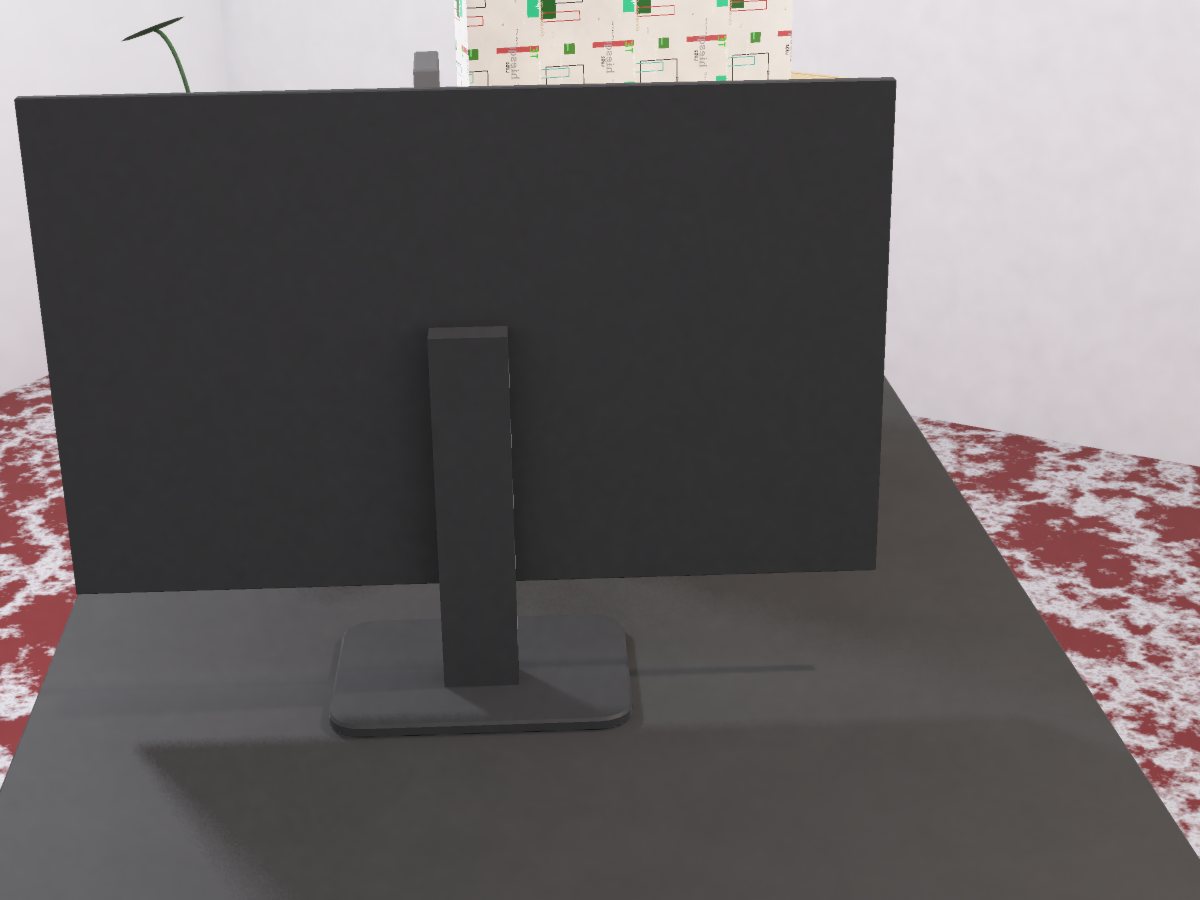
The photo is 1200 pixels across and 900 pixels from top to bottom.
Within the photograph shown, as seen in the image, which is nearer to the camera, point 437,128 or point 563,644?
point 437,128

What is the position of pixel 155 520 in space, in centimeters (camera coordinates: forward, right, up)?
(139.3, -32.1, -5.1)

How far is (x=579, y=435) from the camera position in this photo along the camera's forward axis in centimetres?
138.2

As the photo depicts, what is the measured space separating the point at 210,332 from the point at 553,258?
244 mm

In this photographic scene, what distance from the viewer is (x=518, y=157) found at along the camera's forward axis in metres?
1.31

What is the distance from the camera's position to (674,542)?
4.647 ft

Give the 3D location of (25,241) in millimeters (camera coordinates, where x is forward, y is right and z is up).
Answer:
(4774, -1422, 516)

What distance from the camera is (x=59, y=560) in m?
3.87

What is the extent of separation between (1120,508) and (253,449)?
9.767 ft

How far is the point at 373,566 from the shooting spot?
1.41 m

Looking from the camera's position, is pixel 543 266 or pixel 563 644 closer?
pixel 543 266

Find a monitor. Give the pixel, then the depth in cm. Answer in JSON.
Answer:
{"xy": [465, 357], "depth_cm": 132.9}

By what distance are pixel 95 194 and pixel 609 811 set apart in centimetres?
54.0

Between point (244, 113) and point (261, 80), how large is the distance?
4089 millimetres

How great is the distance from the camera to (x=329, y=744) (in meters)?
1.37

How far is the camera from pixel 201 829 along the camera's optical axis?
49.90 inches

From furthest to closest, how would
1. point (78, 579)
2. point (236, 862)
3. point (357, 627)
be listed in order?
point (357, 627)
point (78, 579)
point (236, 862)

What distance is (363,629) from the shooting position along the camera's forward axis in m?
1.51
